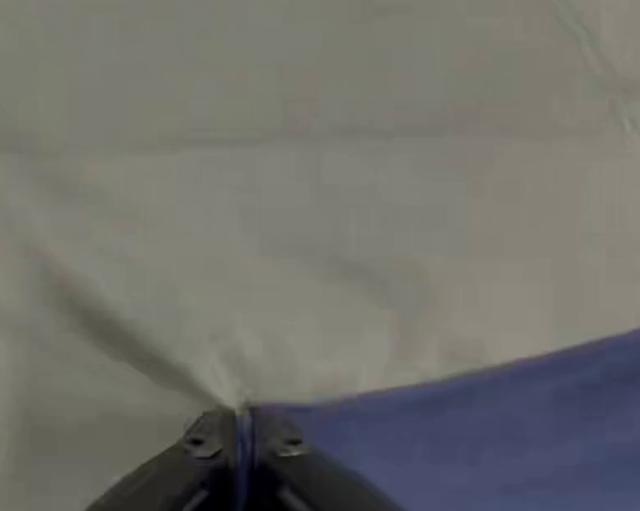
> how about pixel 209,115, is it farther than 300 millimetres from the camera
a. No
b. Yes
a.
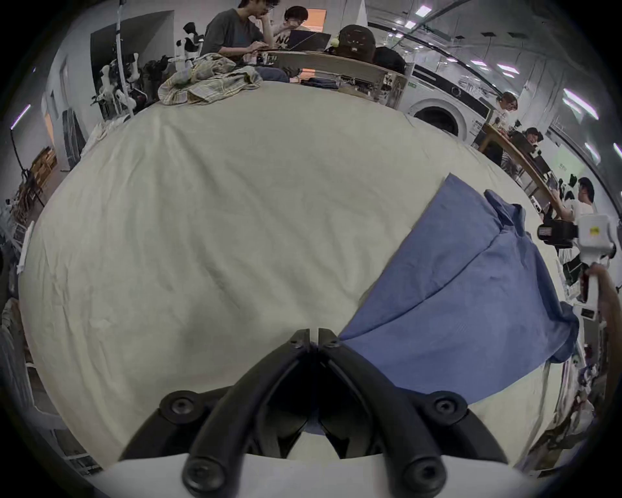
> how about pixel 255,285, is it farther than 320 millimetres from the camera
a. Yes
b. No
b.
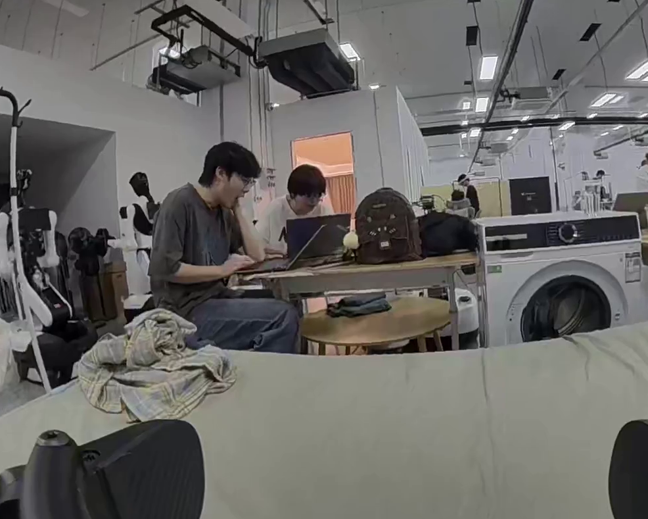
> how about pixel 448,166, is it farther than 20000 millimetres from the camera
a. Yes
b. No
b.
